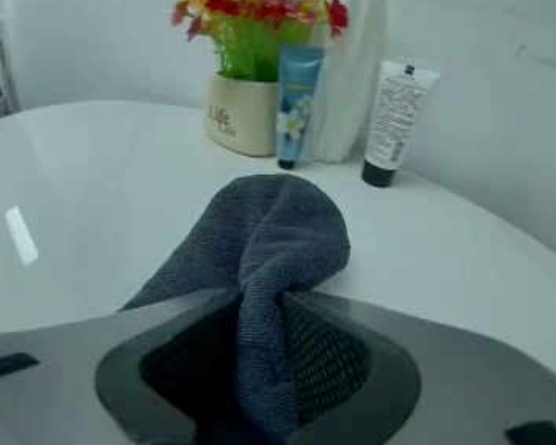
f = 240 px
[INFO] distance camera to the dark blue cloth near (269, 227): 12.9 centimetres.
[INFO] point (87, 175) z-depth: 19.8 centimetres.
[INFO] point (149, 104) camera range: 36.8 centimetres.
[INFO] depth reading for point (179, 255): 12.7 centimetres.
